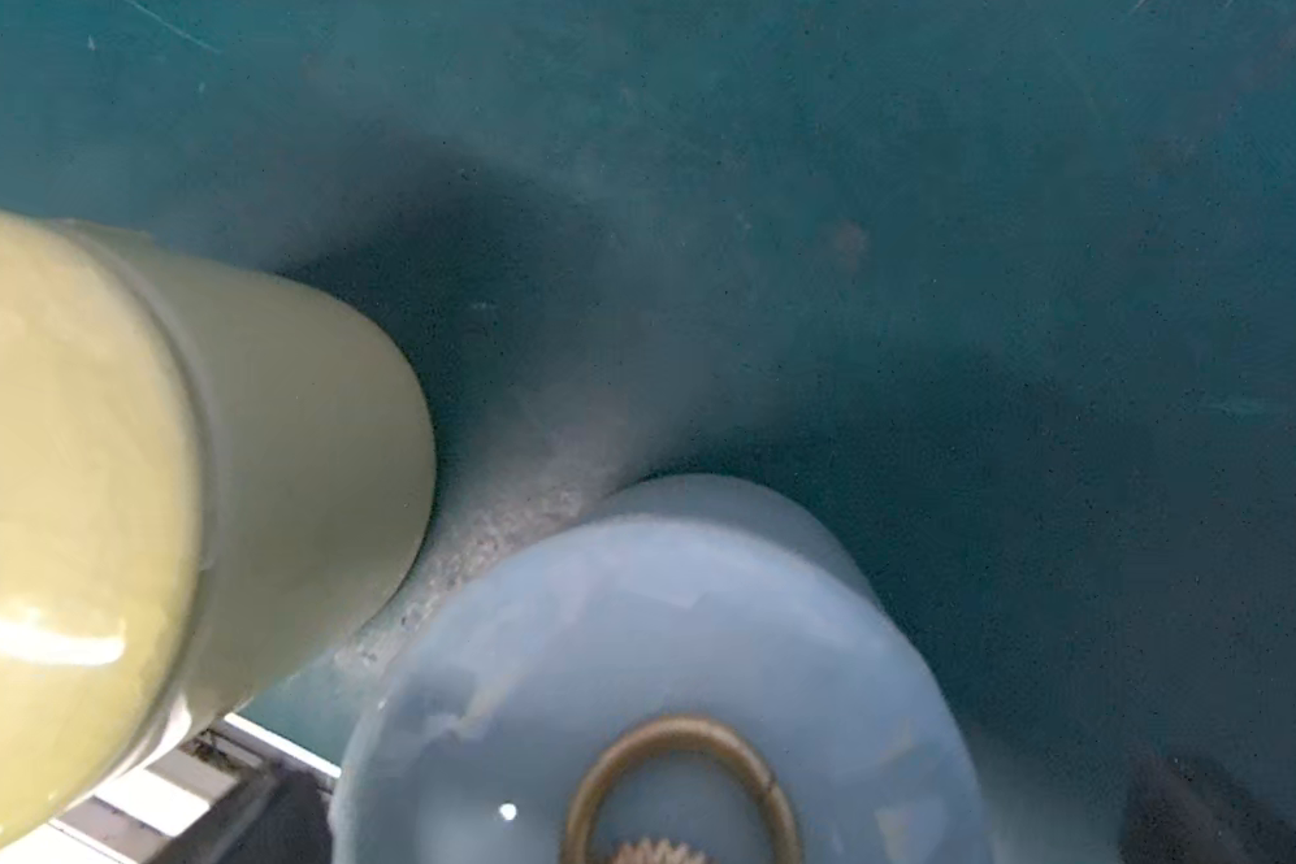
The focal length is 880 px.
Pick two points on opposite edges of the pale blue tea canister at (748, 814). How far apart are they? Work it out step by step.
True size ≈ 7.6 cm
Endpoints: (334, 814), (982, 814)
Size in the image = 982 − 334 = 648 px
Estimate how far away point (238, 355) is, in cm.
13.6
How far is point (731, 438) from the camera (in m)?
0.199
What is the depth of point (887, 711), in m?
0.103
